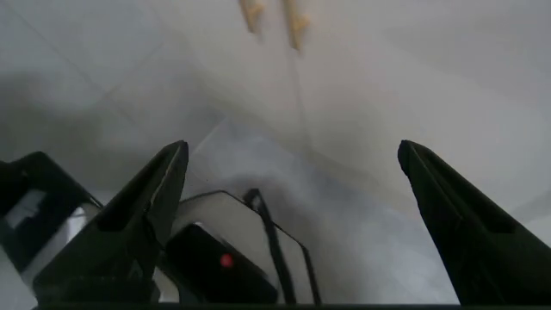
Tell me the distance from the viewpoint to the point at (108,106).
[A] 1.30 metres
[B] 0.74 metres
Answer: B
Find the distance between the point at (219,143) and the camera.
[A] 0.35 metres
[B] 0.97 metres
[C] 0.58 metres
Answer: B
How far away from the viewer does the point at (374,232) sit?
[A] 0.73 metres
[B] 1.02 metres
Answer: A
